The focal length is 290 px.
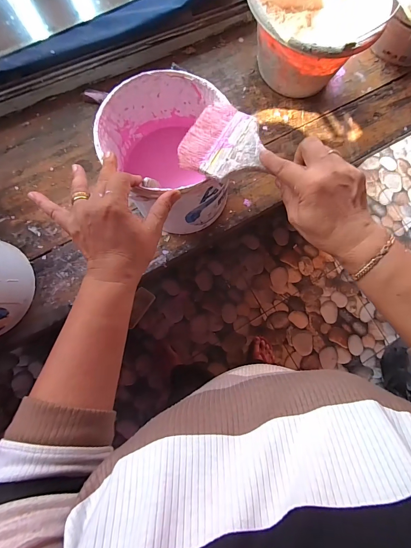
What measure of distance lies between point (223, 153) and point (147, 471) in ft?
1.03

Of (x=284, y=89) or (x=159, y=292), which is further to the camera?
(x=159, y=292)

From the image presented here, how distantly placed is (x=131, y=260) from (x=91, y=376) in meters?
0.12

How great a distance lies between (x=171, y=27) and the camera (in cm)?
53.3

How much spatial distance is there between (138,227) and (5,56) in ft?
1.62

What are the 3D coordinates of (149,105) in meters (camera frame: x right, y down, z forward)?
(-0.080, -0.253, 0.424)

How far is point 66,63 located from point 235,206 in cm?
39.8

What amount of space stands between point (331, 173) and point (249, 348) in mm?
963

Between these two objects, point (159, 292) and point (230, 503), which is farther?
point (159, 292)

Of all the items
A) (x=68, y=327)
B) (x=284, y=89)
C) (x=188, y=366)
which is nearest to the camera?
(x=68, y=327)

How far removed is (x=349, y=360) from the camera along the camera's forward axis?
113.4cm

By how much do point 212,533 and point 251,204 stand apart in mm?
463

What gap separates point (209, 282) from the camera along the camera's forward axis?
117.8 cm

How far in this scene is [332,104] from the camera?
558 mm

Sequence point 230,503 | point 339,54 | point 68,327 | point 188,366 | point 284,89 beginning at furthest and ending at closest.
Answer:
point 188,366, point 284,89, point 339,54, point 68,327, point 230,503

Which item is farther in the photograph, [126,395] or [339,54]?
[126,395]

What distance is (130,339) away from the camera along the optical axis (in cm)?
115.6

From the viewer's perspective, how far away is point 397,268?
0.859ft

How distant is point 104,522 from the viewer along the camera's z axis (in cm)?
20.3

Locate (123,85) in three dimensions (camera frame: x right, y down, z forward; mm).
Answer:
(-105, -248, 373)

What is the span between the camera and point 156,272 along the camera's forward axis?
117.5cm

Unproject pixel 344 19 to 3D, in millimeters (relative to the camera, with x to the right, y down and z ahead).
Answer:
(268, -488, 494)

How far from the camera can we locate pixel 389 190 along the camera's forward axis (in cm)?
119.6
